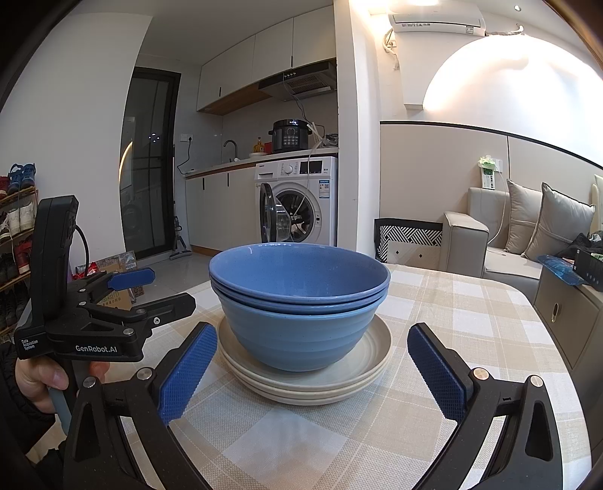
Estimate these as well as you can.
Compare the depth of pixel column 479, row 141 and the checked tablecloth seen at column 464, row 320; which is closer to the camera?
The checked tablecloth seen at column 464, row 320.
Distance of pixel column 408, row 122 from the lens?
143 centimetres.
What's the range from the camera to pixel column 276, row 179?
145 centimetres.
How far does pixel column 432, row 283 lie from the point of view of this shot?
47 centimetres.
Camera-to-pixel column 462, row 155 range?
129 centimetres.
